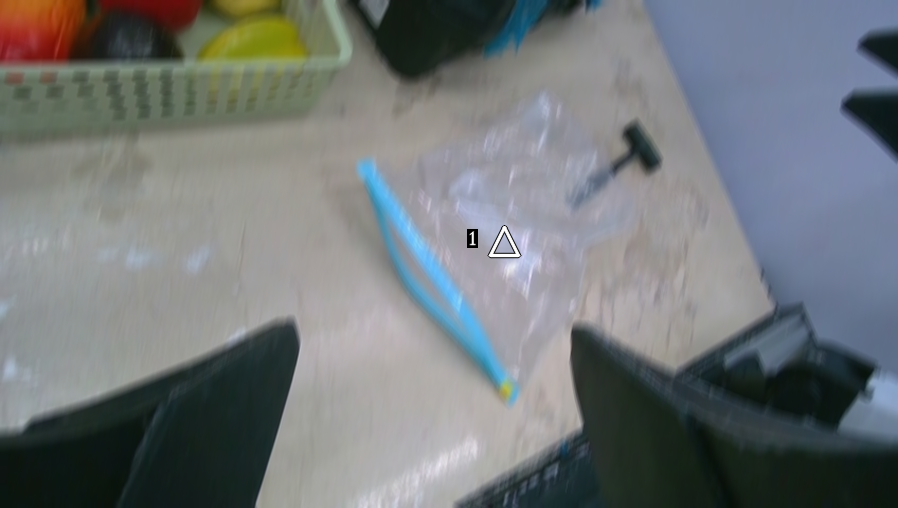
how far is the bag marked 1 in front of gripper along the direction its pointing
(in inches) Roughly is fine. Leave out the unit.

10

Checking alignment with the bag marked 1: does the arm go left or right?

right

